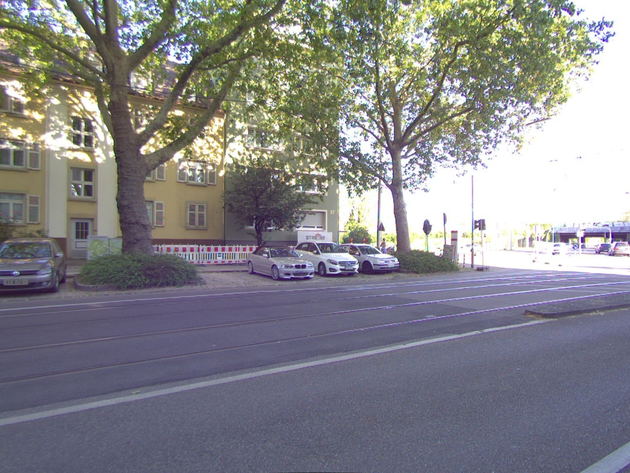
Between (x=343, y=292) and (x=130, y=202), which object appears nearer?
(x=343, y=292)

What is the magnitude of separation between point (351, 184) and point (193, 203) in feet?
36.5

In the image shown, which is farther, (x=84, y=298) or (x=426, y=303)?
(x=84, y=298)

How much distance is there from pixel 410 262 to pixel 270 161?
11978mm

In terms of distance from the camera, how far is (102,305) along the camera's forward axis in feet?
27.8

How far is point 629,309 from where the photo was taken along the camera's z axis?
26.8 ft

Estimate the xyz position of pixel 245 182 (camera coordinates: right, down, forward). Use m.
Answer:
(-4.35, -3.25, 24.37)

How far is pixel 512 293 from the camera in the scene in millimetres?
10497

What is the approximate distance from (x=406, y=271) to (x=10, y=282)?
15.4 meters

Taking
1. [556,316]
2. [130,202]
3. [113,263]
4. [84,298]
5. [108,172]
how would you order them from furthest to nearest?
[108,172], [130,202], [113,263], [84,298], [556,316]

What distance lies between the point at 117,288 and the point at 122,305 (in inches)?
173

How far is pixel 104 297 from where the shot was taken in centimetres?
969

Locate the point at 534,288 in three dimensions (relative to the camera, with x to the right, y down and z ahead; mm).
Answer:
(6690, 1524, 11708)

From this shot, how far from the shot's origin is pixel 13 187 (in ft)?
71.6

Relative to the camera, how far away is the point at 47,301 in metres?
8.94

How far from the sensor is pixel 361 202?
6433 centimetres

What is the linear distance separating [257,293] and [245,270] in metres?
8.49

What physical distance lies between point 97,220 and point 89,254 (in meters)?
9.30

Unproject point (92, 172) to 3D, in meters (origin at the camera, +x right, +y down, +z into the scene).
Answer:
(-13.48, -3.72, 23.71)

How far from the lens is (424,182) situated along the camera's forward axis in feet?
84.5

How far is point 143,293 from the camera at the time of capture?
10.4 meters

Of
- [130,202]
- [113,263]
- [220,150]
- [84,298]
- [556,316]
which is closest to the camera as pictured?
[556,316]

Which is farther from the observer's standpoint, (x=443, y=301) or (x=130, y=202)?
(x=130, y=202)
